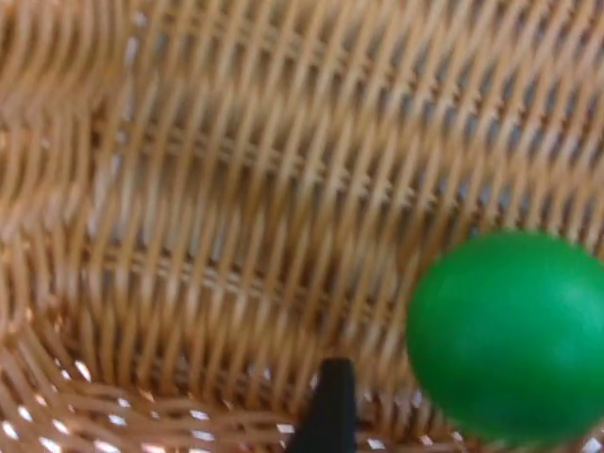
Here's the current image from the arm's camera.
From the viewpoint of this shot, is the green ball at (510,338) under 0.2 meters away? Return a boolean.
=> True
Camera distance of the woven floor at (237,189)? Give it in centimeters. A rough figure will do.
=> It's 13 centimeters away.
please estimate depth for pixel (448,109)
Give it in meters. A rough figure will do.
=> Depth: 0.13 meters.
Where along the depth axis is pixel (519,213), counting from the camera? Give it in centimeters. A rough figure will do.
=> The depth is 14 centimeters.
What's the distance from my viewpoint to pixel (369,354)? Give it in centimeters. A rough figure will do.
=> About 14 centimeters.
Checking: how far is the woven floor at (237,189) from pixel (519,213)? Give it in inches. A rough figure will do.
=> My estimate is 3 inches.
